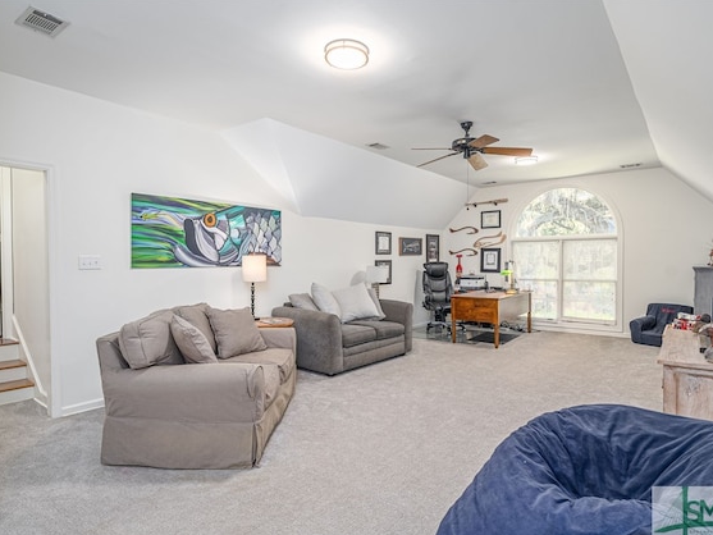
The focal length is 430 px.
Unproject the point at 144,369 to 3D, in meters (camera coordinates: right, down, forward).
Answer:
(-1.28, 0.61, 2.67)

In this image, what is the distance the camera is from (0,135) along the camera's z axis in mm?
3210

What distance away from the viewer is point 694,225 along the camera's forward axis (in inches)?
233

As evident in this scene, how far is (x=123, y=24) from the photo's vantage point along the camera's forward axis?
8.29 feet

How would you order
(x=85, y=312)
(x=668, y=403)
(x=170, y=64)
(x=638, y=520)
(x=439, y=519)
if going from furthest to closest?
1. (x=85, y=312)
2. (x=170, y=64)
3. (x=668, y=403)
4. (x=439, y=519)
5. (x=638, y=520)

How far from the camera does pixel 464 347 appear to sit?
19.1ft

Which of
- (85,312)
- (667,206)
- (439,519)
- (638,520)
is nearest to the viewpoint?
(638,520)

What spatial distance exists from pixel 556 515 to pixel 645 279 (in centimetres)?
659

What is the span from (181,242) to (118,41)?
1.95 metres

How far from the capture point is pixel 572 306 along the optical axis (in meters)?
7.04

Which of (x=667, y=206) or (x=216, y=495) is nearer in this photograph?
(x=216, y=495)

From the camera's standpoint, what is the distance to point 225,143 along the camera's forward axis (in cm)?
468

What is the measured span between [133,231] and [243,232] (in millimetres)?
1166

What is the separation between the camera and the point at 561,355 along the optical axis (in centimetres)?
534

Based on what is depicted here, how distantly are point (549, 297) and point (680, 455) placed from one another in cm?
653

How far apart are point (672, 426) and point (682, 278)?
598 centimetres

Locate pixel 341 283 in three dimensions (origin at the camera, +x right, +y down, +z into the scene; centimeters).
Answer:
(-21, 23, 619)

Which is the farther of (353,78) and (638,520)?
(353,78)

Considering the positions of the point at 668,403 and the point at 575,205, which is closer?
the point at 668,403

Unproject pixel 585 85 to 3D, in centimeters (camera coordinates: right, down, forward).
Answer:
(177, -141, 328)

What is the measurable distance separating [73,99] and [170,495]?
3.12m

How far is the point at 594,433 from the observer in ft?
4.50

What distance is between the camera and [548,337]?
256 inches
